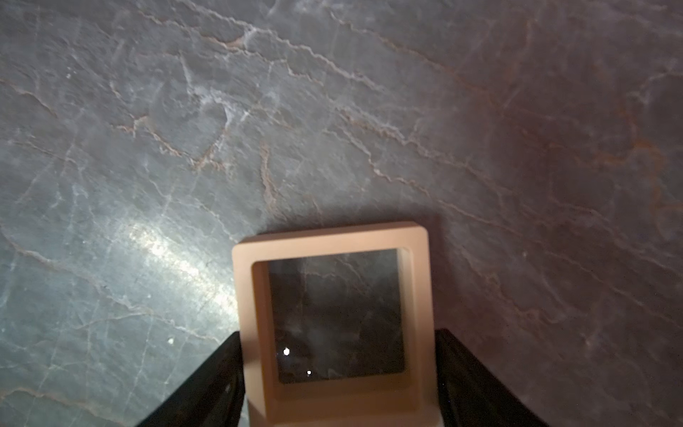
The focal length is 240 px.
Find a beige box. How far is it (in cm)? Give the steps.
Pixel: (395, 399)
Endpoints: (240, 336), (433, 322)
Apparent size = √((433 - 240)² + (336 - 322)²) = 194 px
Real size ≈ 6.8 cm
Distance from the camera = focal length · real size / apparent size = 240 · 6.8 / 194 = 8.4 cm
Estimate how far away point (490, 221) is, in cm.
10.4
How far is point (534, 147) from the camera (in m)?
0.103
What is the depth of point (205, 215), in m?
0.102
